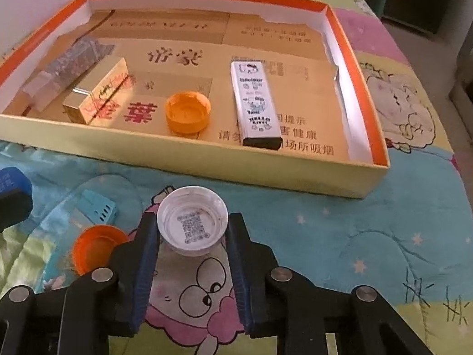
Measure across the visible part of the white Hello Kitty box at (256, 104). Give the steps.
Real span: about 2.5 cm
Edge pixels: (236, 108), (273, 102)
Span in pixels = sqrt((273 - 236)^2 + (108 - 102)^2) = 37 px
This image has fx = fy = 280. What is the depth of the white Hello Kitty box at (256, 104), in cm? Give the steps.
Distance = focal length * real span / span in pixels = 280 * 2.5 / 37 = 18.9 cm
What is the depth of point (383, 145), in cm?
13.3
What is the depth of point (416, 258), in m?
0.121
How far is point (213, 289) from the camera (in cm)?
12.3
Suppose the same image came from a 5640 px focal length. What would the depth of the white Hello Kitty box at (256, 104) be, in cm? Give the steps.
Distance = focal length * real span / span in pixels = 5640 * 2.5 / 37 = 381.1 cm
